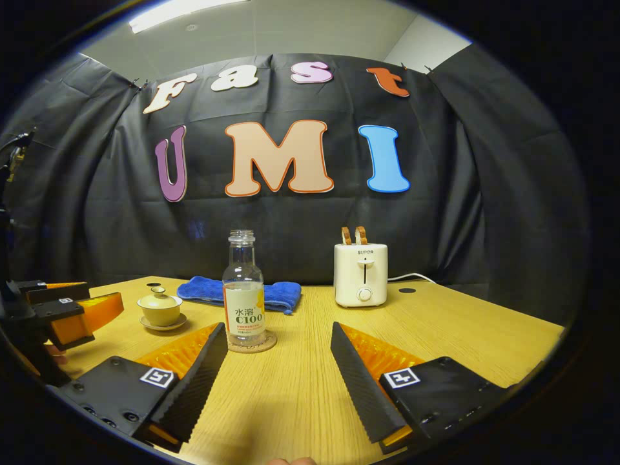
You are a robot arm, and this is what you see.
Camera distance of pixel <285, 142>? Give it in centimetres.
64.8 centimetres
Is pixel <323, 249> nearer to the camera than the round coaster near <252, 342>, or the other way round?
the round coaster near <252, 342>
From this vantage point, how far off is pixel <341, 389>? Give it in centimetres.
17.3 centimetres
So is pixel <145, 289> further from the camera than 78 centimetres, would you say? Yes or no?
no
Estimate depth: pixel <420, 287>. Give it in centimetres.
60.1 centimetres
